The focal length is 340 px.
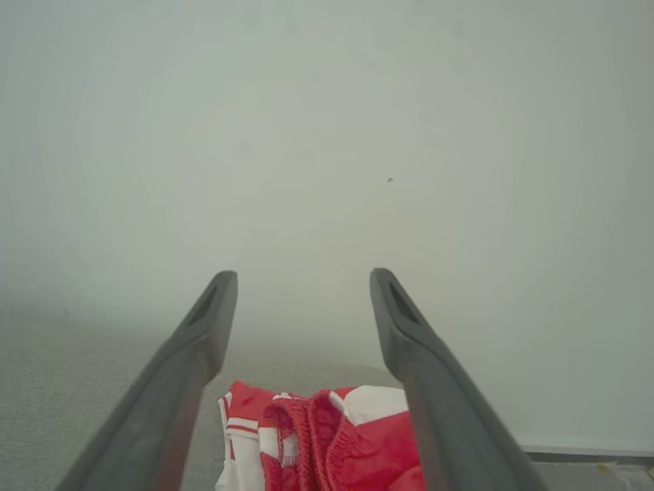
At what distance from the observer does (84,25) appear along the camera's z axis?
361 millimetres

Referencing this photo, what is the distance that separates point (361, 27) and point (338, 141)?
123 mm

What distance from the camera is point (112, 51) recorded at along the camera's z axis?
0.373 m

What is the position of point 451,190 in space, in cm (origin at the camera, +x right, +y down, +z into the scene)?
(17.0, -7.5, 47.1)

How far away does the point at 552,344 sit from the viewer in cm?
58.7

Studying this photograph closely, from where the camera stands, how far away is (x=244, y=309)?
1.685 ft

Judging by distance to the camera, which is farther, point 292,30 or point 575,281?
point 575,281

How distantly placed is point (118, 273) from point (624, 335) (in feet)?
2.809

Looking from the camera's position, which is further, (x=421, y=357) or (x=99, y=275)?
(x=99, y=275)

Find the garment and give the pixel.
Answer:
(321, 436)

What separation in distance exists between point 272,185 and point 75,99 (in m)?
0.246

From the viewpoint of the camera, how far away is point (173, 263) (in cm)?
47.4

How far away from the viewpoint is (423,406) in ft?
0.219

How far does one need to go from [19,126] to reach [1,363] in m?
0.287

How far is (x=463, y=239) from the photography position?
501 mm

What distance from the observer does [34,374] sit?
0.893 ft

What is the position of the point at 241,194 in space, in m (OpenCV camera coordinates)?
(-0.114, -0.068, 0.447)

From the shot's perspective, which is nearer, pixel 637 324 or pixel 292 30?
pixel 292 30
